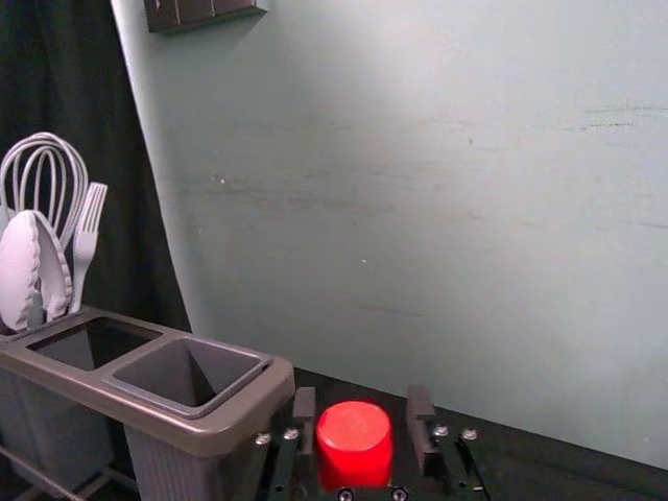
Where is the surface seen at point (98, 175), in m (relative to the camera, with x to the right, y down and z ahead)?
(-0.491, -0.158, 0.854)

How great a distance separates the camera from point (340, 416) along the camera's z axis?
0.15 metres

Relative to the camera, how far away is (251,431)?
16.9cm

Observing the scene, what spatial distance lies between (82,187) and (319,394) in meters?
0.30

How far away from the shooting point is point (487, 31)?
561 mm

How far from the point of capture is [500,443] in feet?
1.19

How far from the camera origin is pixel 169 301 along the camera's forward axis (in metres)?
0.90

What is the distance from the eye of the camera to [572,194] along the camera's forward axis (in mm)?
569

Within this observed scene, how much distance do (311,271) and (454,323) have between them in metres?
0.29

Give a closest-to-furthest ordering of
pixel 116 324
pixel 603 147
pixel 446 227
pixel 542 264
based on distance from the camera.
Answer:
pixel 116 324
pixel 603 147
pixel 542 264
pixel 446 227

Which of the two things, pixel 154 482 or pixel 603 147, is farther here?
pixel 603 147

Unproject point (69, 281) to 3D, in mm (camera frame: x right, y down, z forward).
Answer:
(-158, 18, 244)

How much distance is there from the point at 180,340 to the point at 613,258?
585mm

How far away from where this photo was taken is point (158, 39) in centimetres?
83.5

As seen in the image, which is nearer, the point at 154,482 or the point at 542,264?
the point at 154,482

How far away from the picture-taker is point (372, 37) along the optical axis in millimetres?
638

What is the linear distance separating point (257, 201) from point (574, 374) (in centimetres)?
64.0

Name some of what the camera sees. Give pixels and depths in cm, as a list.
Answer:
- red cap (355, 444): 13.7 cm
